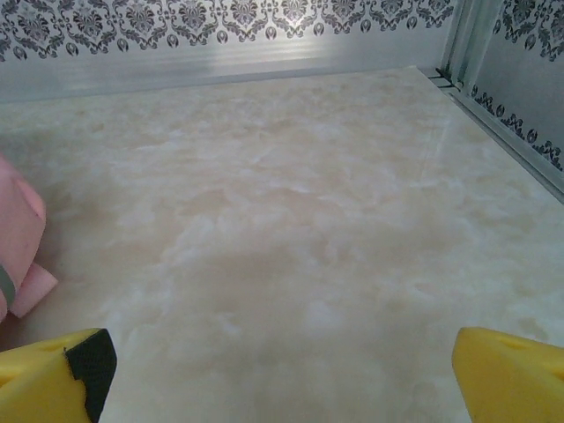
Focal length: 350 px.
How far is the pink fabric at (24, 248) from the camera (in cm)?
20.6
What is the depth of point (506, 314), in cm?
18.5
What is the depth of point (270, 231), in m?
0.237
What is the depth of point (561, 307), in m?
0.186
